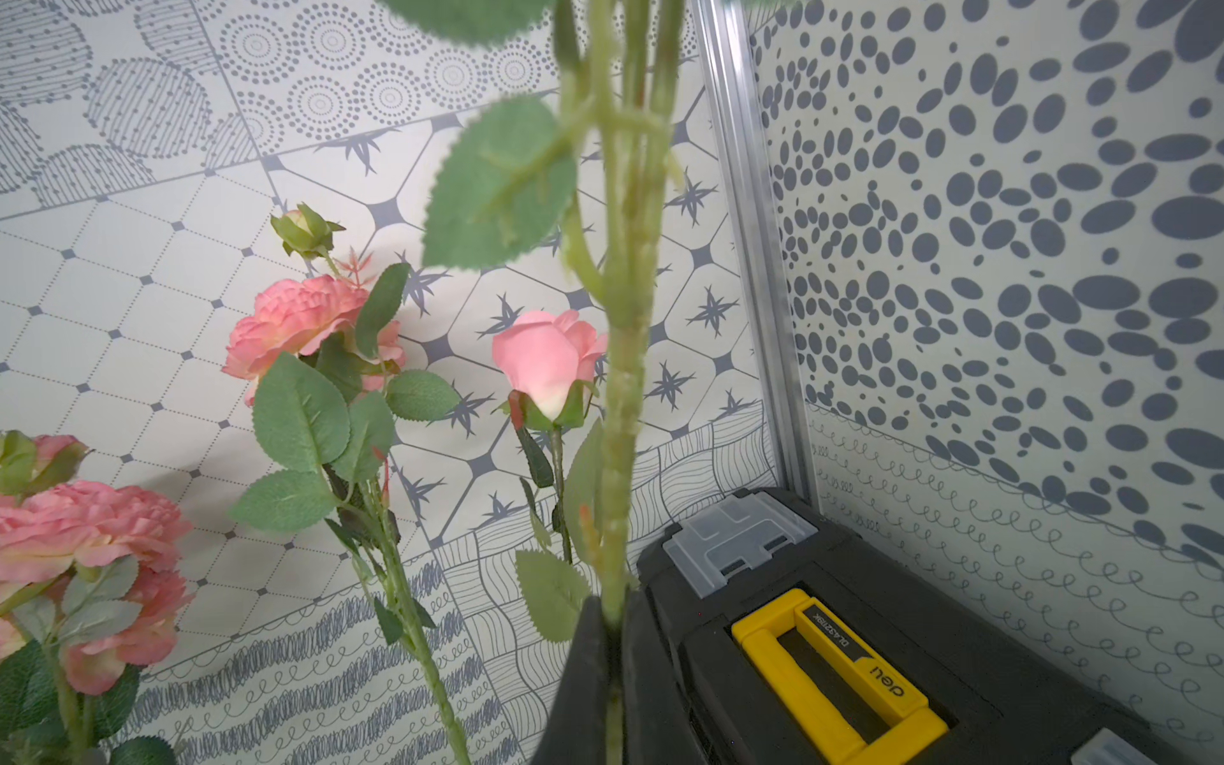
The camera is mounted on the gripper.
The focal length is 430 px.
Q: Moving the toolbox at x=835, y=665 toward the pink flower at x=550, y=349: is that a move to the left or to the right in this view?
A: left
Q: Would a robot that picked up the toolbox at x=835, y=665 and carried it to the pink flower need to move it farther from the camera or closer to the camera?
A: closer
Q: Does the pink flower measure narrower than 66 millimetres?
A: yep
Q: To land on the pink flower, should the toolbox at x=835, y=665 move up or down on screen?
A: up
